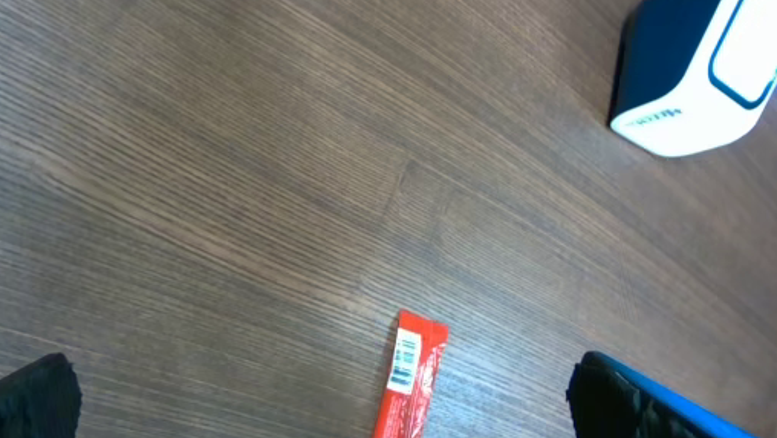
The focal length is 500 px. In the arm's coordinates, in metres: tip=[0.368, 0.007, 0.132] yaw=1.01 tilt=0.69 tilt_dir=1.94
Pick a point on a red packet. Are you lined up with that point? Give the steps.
Red packet: pixel (422, 334)
Where the gripper would land if lowered straight down: (182, 301)
Offset right in the image ~ 0.135 m
Offset up in the image ~ -0.024 m
Image right, in the arm's axes = (cos(yaw), sin(yaw)) = (cos(1.01), sin(1.01)) = (0.532, 0.847)
Image up, in the arm's axes = (-sin(yaw), cos(yaw)) = (-0.847, 0.532)
Move = offset right * image right + offset up * image up = 0.135 * (0.532, 0.847) + (-0.024) * (-0.847, 0.532) = (0.092, 0.102) m
New position = tip + move = (0.368, 0.007) + (0.092, 0.102) = (0.460, 0.109) m
Distance to move = sqrt(0.092**2 + 0.102**2) = 0.137 m
Lined up (within 0.02 m)? 0.137 >= 0.02, so no
